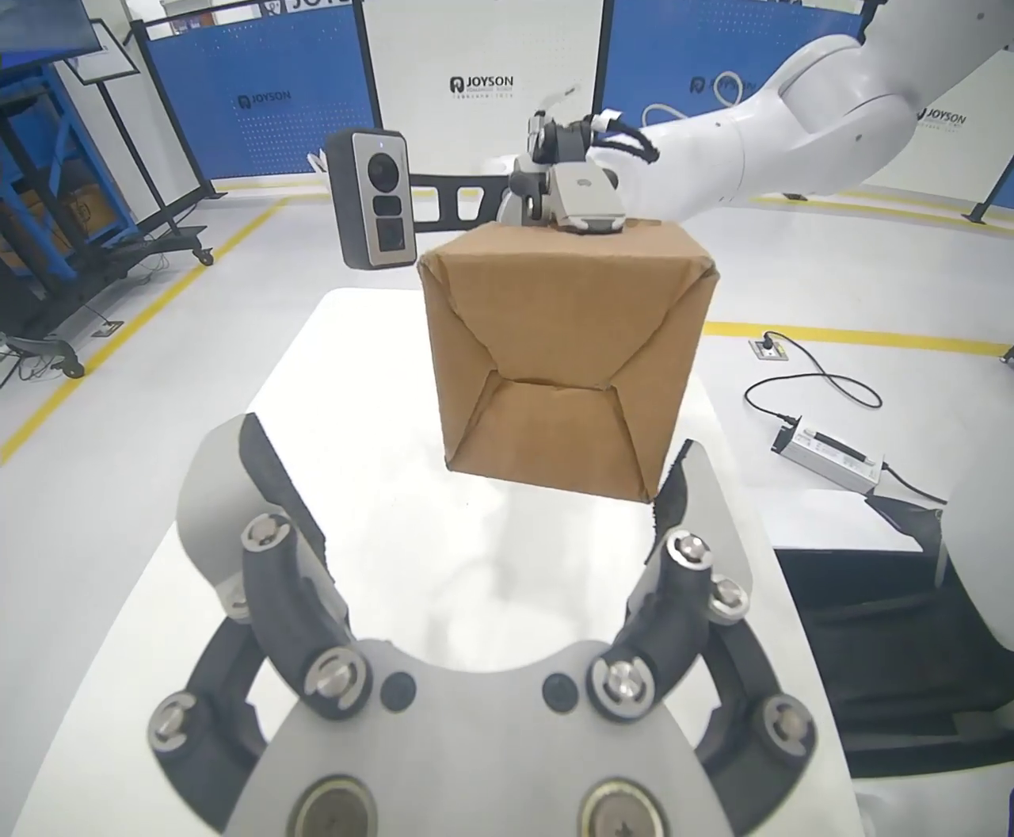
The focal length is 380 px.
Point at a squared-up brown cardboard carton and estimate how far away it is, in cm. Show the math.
Position in the image: (565, 341)
Endpoints: (428, 326), (690, 368)
Apparent size = sqrt((690 - 428)**2 + (368 - 326)**2) = 265 px
Physical size ~ 7.8 cm
Depth = focal length * physical size / apparent size = 380 * 7.8 / 265 = 11.2 cm
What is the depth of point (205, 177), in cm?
284.5
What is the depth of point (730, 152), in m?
0.28
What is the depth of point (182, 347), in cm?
157.9
